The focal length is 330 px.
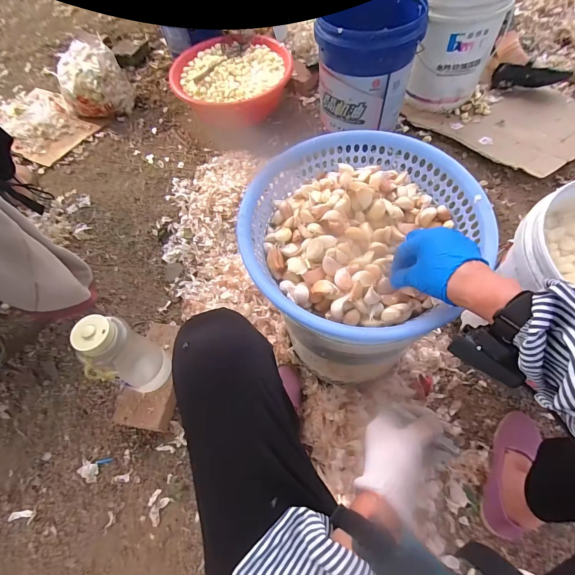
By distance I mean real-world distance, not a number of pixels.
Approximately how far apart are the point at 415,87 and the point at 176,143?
896mm

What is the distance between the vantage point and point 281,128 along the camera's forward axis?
4.166 feet

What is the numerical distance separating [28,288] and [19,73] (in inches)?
64.22

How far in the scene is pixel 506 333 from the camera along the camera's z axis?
317 mm

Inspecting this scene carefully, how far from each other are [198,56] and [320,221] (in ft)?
3.978

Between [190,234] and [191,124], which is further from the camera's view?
[191,124]

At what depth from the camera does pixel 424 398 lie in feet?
2.343

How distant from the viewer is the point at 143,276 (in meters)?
0.967

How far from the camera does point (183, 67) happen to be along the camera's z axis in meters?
1.284

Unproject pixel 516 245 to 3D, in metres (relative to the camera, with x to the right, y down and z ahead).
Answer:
(0.380, -0.070, 0.553)

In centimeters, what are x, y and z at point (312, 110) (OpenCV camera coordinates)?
(9.9, -69.9, 131.4)

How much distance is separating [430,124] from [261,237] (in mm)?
1035

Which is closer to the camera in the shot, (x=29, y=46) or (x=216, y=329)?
(x=216, y=329)

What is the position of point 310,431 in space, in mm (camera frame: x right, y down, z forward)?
(50, 306, 707)

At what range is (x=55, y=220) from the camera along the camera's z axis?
1.072 meters

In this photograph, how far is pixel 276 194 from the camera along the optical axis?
55.1 cm

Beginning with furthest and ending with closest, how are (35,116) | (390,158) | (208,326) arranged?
1. (35,116)
2. (390,158)
3. (208,326)

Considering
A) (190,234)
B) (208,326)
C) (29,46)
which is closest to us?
(208,326)

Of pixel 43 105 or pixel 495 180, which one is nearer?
pixel 495 180

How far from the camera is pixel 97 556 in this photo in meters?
0.646

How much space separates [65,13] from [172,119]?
4.372 feet

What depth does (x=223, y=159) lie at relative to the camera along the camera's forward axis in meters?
1.185

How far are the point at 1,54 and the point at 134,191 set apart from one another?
53.97 inches
